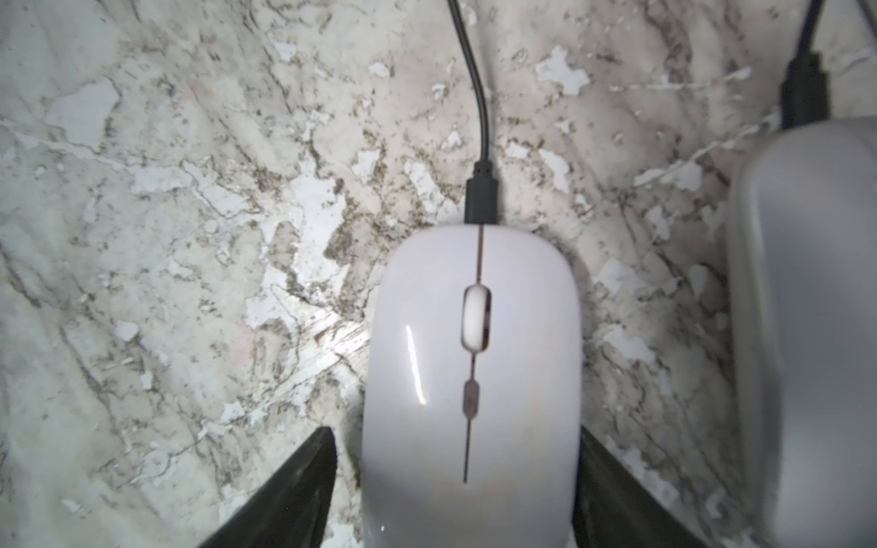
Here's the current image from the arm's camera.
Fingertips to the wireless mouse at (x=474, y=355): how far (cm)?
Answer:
3.8
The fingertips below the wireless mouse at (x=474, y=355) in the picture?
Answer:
yes
